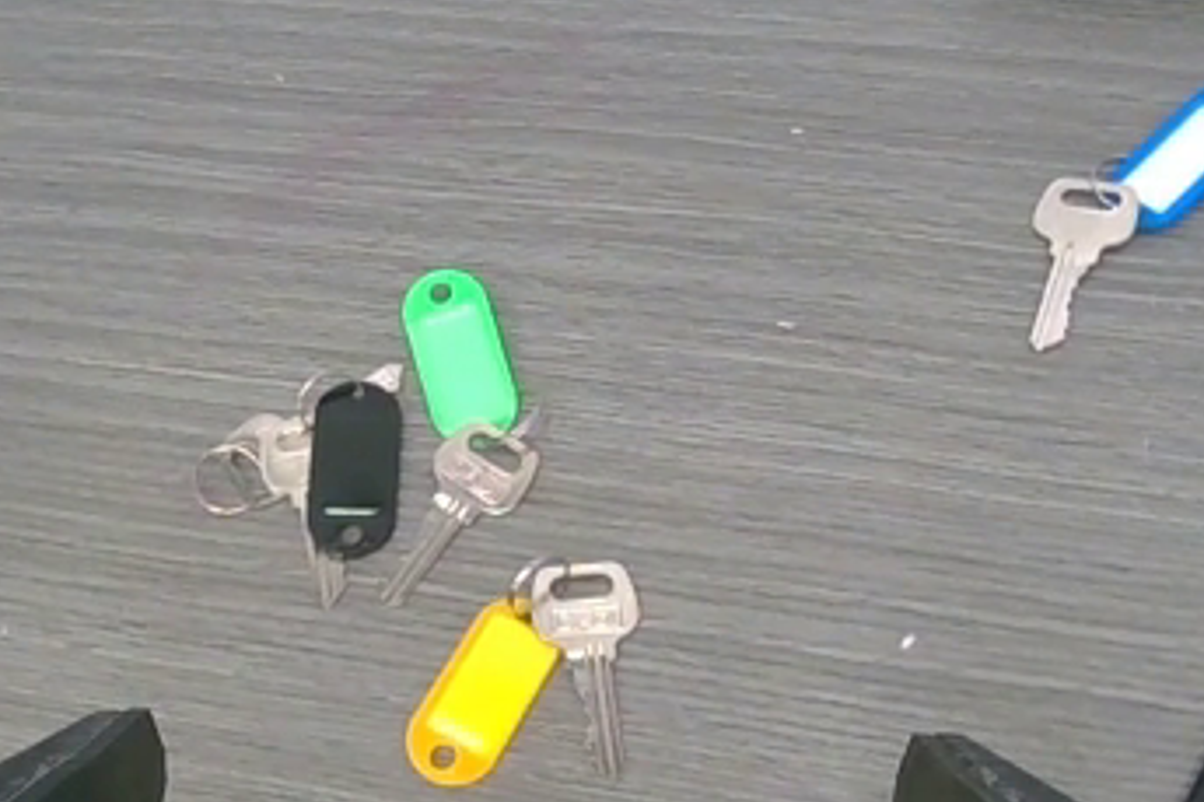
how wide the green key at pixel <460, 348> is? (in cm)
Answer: The green key at pixel <460, 348> has a width of 2.3 cm.
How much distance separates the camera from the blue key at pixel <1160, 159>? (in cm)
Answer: The depth of the blue key at pixel <1160, 159> is 34.2 cm.
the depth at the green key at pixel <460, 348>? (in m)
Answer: Along the camera's viewing axis, the green key at pixel <460, 348> is 0.344 m out.
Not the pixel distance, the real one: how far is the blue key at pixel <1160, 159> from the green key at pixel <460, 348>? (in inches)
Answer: The estimated distance from the green key at pixel <460, 348> to the blue key at pixel <1160, 159> is 7.2 in.
